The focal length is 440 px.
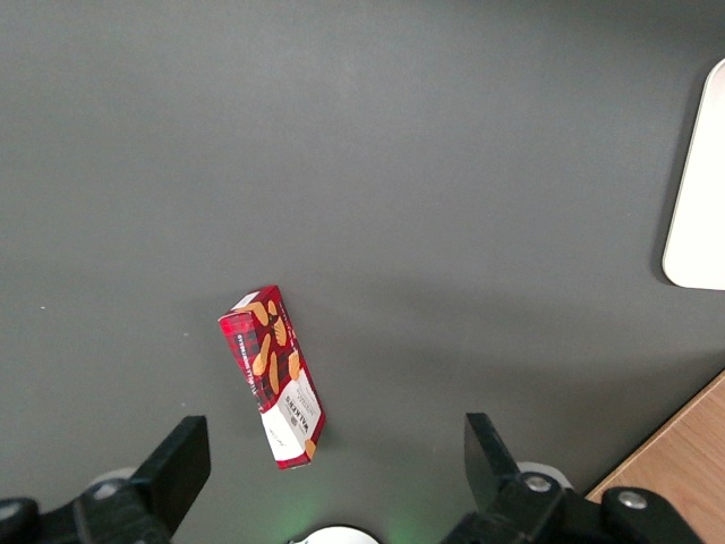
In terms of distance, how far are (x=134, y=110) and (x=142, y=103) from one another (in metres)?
0.014

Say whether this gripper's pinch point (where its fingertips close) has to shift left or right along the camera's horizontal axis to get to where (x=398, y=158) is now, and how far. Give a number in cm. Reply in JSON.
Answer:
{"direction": "right", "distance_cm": 5.2}

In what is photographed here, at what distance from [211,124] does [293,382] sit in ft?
1.135

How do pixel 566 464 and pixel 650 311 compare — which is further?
pixel 566 464

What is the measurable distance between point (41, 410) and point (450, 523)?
25.72 inches

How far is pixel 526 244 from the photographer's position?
1.809 ft

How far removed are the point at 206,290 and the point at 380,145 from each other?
303mm

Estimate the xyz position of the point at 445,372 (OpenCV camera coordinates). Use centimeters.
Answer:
(11.0, 13.0, 60.5)

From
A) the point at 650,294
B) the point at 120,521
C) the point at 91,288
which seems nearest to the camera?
the point at 120,521

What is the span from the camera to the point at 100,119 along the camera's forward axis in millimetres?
553

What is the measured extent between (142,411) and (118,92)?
1.479 feet

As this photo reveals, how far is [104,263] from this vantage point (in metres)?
0.603

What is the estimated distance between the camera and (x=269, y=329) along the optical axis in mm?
539

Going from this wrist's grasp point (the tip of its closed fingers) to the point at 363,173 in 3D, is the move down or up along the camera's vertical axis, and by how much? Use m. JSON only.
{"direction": "up", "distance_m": 0.181}

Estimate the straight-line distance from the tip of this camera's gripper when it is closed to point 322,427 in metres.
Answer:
0.484

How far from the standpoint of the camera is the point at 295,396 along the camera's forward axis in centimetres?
57.5

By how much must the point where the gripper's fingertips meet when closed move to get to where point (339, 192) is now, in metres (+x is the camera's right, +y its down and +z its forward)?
(-0.021, -0.160, 0.389)

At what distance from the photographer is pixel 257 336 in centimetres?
50.7

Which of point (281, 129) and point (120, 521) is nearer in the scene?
point (120, 521)

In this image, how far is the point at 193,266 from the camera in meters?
0.595

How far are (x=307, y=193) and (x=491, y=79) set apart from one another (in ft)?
0.837

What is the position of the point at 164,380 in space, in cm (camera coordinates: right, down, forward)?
(-29.6, 15.1, 64.4)

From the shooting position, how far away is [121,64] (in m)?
0.533

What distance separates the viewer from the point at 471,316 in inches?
22.90

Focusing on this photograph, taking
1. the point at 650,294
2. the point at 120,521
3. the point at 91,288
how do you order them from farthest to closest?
the point at 91,288 > the point at 650,294 > the point at 120,521

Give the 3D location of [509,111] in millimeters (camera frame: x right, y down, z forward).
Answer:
(168, -195, 513)

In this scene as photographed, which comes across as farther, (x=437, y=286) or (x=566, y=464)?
(x=566, y=464)
